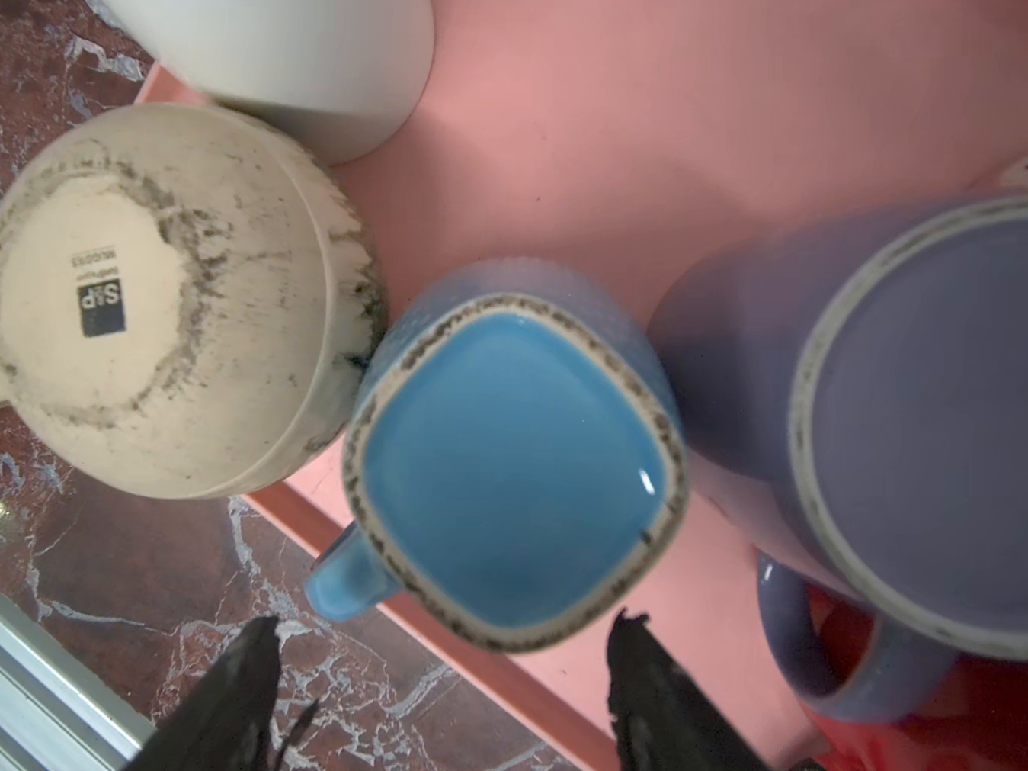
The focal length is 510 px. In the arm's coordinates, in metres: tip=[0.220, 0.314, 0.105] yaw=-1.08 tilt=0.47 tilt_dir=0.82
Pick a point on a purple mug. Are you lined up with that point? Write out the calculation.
Purple mug: at (926, 364)
Going straight down, the gripper lands at: (485, 491)
Offset right in the image ≈ 0.083 m
Offset up in the image ≈ 0.049 m
Image right, in the arm's axes = (cos(yaw), sin(yaw)) = (cos(-1.08), sin(-1.08)) = (0.471, -0.882)
Image up, in the arm's axes = (-sin(yaw), cos(yaw)) = (0.882, 0.471)
Move = offset right × image right + offset up × image up = 0.083 × (0.471, -0.882) + 0.049 × (0.882, 0.471) = (0.082, -0.050) m
New position = tip + move = (0.220, 0.314) + (0.082, -0.050) = (0.302, 0.264) m
Length of the move = √(0.082² + (-0.050)²) = 0.096 m
Lined up (within 0.02 m)? 0.096 ≥ 0.02, so no
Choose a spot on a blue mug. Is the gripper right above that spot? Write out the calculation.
Blue mug: at (514, 447)
Going straight down, the gripper lands at: (485, 491)
Offset right in the image ≈ 0.014 m
Offset up in the image ≈ 0.036 m
Image right, in the arm's axes = (cos(yaw), sin(yaw)) = (cos(-1.08), sin(-1.08)) = (0.471, -0.882)
Image up, in the arm's axes = (-sin(yaw), cos(yaw)) = (0.882, 0.471)
Move = offset right × image right + offset up × image up = 0.014 × (0.471, -0.882) + 0.036 × (0.882, 0.471) = (0.038, 0.005) m
New position = tip + move = (0.220, 0.314) + (0.038, 0.005) = (0.258, 0.319) m
Length of the move = √(0.038² + 0.005²) = 0.038 m
Lined up (within 0.02 m)? 0.038 ≥ 0.02, so no
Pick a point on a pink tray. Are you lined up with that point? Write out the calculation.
Pink tray: at (718, 62)
Going straight down, the gripper lands at: (485, 491)
Offset right in the image ≈ 0.076 m
Offset up in the image ≈ 0.138 m
Image right, in the arm's axes = (cos(yaw), sin(yaw)) = (cos(-1.08), sin(-1.08)) = (0.471, -0.882)
Image up, in the arm's axes = (-sin(yaw), cos(yaw)) = (0.882, 0.471)
Move = offset right × image right + offset up × image up = 0.076 × (0.471, -0.882) + 0.138 × (0.882, 0.471) = (0.158, -0.002) m
New position = tip + move = (0.220, 0.314) + (0.158, -0.002) = (0.378, 0.312) m
Length of the move = √(0.158² + (-0.002)²) = 0.158 m
Lined up (within 0.02 m)? 0.158 ≥ 0.02, so no
